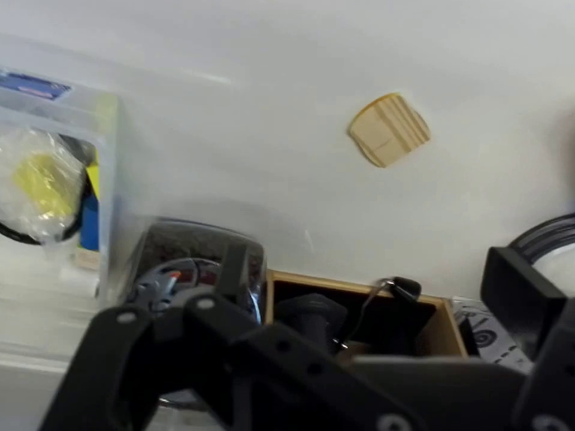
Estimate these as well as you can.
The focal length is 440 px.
From the lens, the spot at (405, 372) is about 9.3cm away.
The camera is separated from the spot at (33, 28) by 36.8cm.
Measured from the camera, the spot at (561, 91) is 41.8cm away.
In the real scene, the spot at (33, 28) and the spot at (561, 91) are separated by 47.6cm, point to point.
From where the picture was taken, the spot at (403, 119) is about 42.8cm away.
